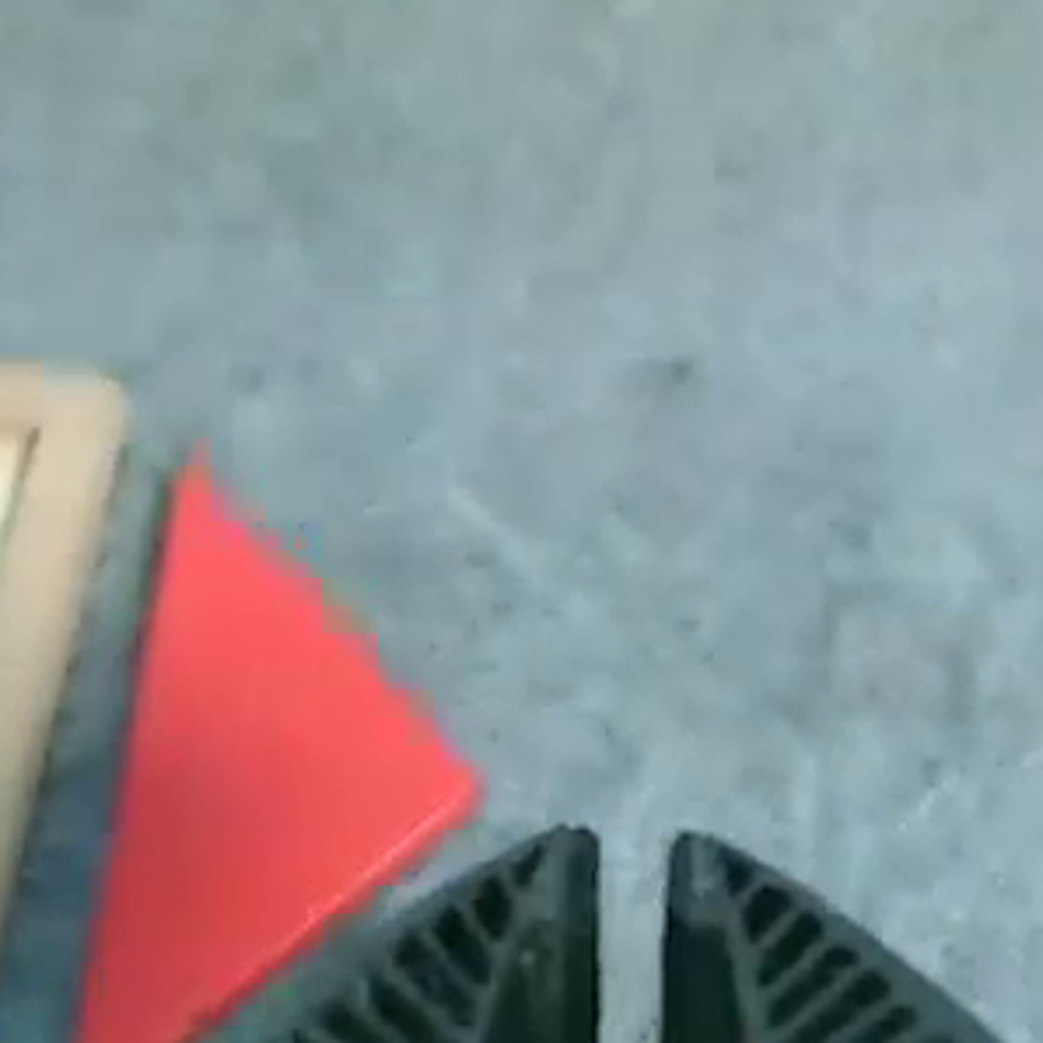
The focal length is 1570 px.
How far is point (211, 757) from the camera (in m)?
0.218
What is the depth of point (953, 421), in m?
0.262
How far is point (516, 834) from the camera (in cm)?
22.6
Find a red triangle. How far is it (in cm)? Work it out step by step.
Location: (288, 778)
Opposite edges: (125, 785), (436, 839)
Size in the image = sqrt((436 - 125)^2 + (839 - 785)^2) = 316 px
Actual size ≈ 4.3 cm
Depth = focal length * actual size / size in the image = 1570 * 4.3 / 316 = 21.4 cm
